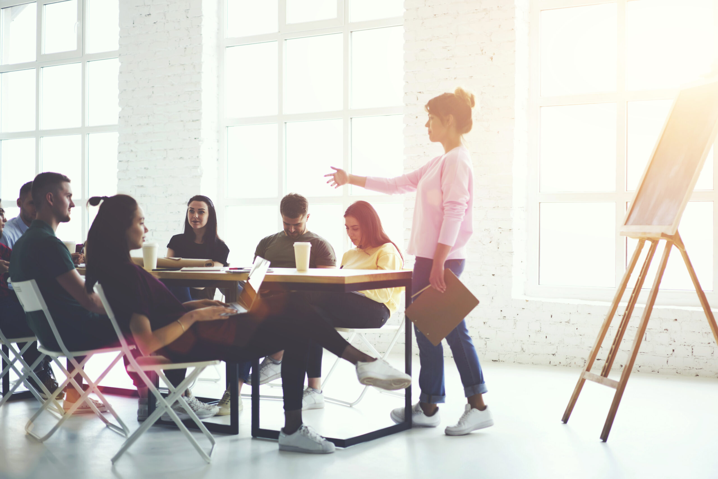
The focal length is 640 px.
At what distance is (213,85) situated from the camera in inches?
225

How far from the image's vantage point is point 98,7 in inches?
251

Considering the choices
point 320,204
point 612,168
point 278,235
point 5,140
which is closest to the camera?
point 278,235

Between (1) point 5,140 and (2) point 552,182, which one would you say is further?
(1) point 5,140

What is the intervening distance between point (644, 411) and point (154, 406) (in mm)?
2371

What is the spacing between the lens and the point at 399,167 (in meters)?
5.14

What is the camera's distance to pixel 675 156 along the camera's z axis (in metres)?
2.78

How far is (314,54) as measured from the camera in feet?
18.0

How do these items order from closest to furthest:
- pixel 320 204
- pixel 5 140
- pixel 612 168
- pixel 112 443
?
pixel 112 443
pixel 612 168
pixel 320 204
pixel 5 140

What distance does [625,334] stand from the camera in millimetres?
4234

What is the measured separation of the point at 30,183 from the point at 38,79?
3554 millimetres

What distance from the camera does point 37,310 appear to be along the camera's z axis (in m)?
2.57

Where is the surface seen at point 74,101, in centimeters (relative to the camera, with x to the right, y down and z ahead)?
(-290, -140, 654)

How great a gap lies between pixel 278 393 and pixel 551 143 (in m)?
2.71

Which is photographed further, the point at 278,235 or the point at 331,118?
the point at 331,118

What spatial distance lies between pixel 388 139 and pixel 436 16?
1015 millimetres

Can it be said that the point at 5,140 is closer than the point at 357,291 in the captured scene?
No

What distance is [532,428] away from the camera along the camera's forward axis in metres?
2.87

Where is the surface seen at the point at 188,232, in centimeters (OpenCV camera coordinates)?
(-105, -4, 395)

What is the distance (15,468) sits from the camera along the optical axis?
2367 mm

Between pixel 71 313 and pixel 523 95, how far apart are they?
341 centimetres

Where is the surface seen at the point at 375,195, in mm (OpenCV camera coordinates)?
(135, -361, 5207)

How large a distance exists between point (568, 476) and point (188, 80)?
4.61 metres
